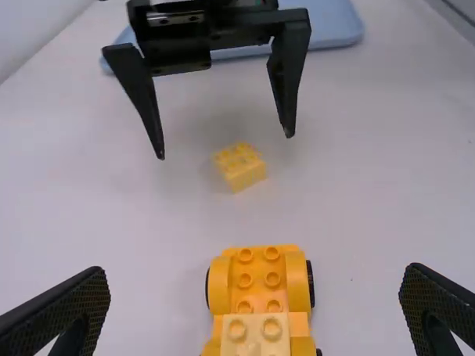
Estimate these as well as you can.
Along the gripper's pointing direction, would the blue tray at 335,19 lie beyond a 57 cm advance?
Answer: No
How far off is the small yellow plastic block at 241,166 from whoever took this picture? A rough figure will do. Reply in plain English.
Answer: Depth: 25 cm.
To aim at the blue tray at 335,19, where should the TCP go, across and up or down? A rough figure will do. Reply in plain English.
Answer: That's 12 cm right and 8 cm up.
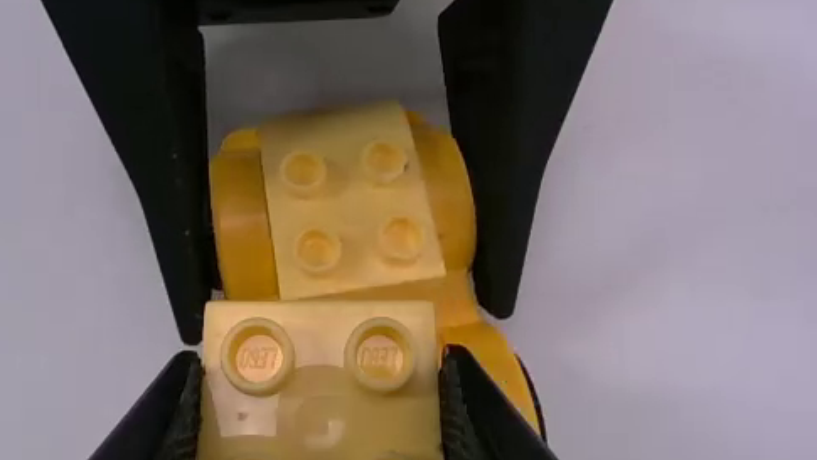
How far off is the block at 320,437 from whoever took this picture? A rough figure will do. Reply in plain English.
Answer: Depth: 8 cm.
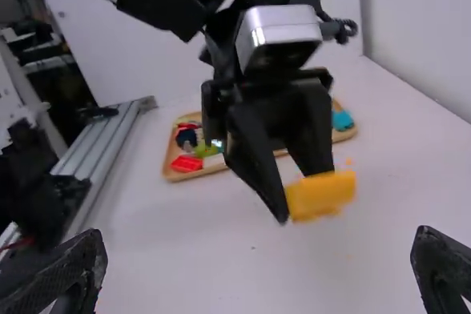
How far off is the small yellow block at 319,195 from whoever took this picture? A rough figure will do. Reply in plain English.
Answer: Depth: 16 cm.
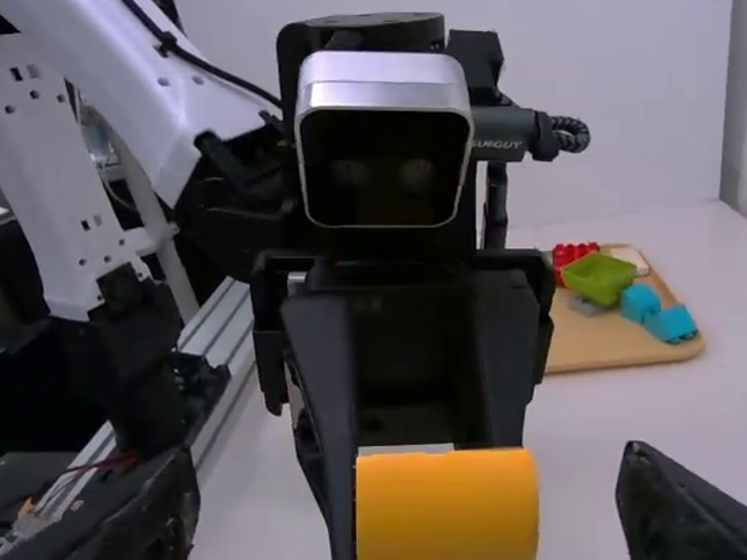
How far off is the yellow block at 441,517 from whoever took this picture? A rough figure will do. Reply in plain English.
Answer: Depth: 9 cm.
